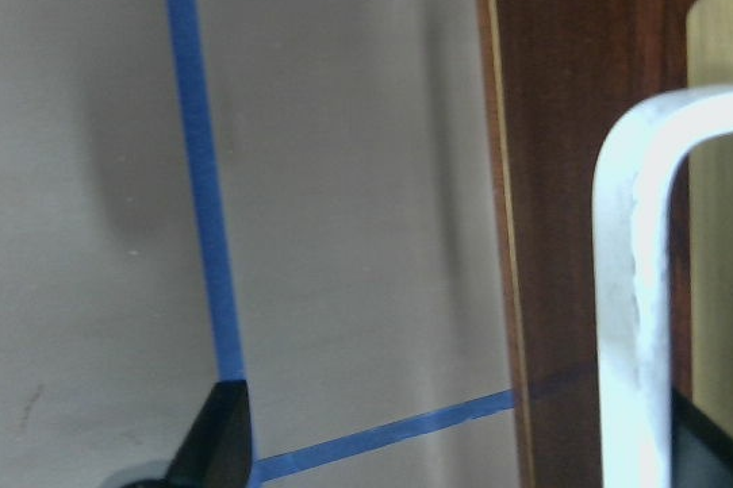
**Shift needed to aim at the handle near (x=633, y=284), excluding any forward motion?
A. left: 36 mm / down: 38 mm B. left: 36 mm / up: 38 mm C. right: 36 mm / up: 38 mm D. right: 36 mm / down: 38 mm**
C

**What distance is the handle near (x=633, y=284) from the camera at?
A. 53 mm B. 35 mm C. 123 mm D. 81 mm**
C

